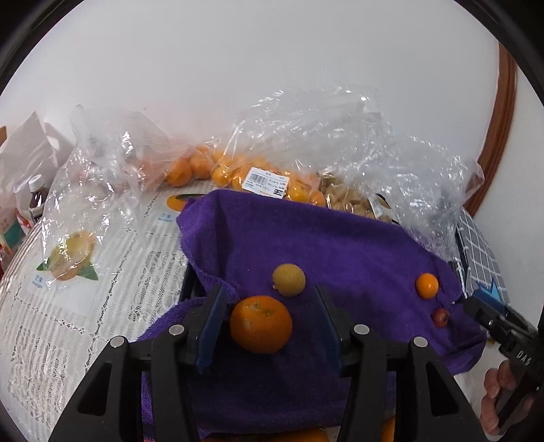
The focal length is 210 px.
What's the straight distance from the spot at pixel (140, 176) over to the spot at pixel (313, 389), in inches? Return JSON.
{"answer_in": 10.2}
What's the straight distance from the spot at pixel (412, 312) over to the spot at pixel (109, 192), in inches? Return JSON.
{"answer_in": 14.1}
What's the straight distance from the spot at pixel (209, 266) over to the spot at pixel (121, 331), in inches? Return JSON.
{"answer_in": 3.5}
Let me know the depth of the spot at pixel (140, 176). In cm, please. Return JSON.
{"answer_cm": 19.7}
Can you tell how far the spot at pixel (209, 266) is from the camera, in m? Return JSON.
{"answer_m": 0.152}
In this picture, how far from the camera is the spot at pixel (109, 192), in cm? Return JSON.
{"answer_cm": 17.2}
